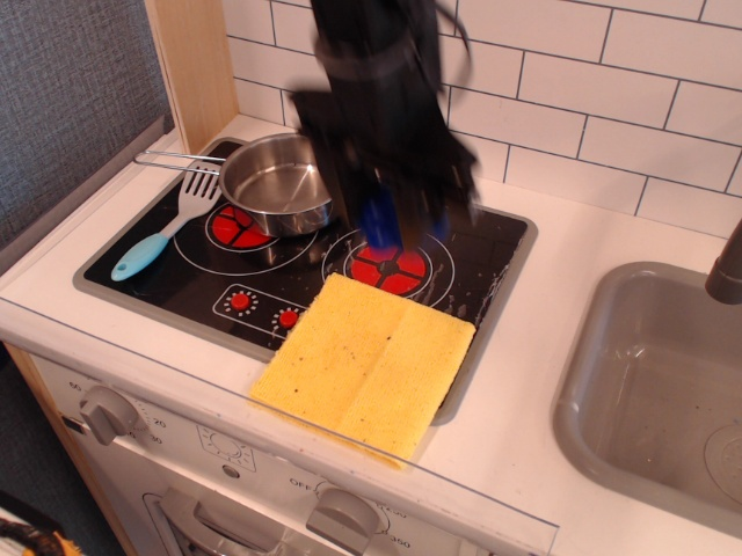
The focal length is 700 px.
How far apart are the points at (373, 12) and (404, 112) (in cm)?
5.9
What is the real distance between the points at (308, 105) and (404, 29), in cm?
6.9
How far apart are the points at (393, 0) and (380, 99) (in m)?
0.045
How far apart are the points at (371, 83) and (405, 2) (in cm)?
3.6
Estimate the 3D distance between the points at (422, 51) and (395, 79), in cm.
2.0
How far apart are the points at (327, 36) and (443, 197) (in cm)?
9.0
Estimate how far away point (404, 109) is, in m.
0.308
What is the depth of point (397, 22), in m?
0.269
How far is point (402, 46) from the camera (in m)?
0.278
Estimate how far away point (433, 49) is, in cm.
30.6
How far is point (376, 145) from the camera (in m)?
0.313
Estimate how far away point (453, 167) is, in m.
0.301
